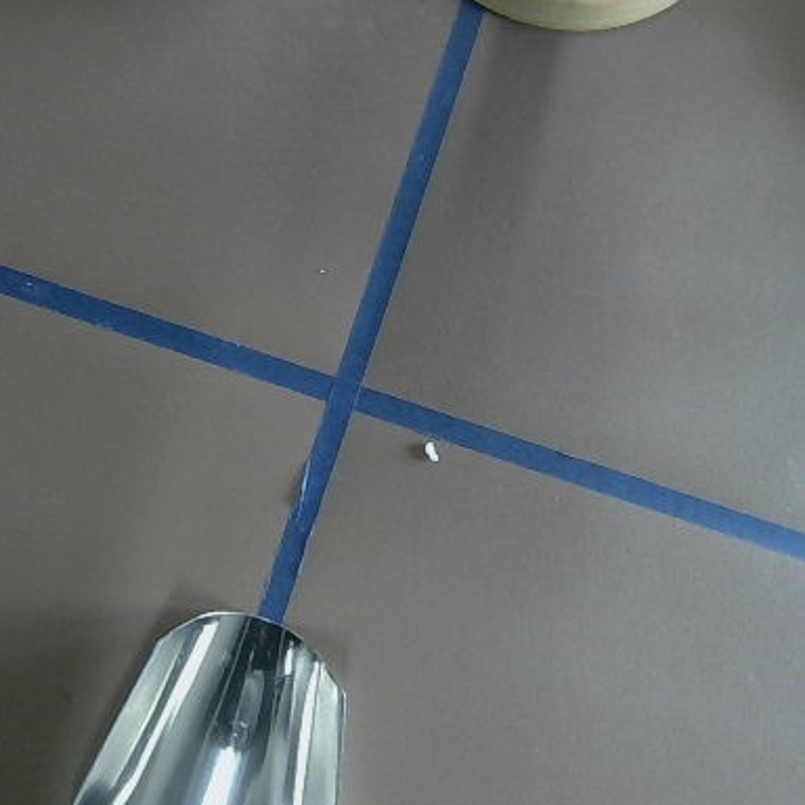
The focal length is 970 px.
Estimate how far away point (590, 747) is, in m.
0.367
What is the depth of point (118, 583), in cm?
35.5
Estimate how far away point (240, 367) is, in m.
0.360
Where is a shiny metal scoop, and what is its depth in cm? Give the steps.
Position in the image: (212, 791)
Edges: (90, 772), (336, 790)
Size in pixels = √((336 - 90)² + (790 - 772)²) = 247 px
Actual size ≈ 8.7 cm
Depth = focal length × actual size / size in pixels = 970 × 8.7 / 247 = 34.2 cm
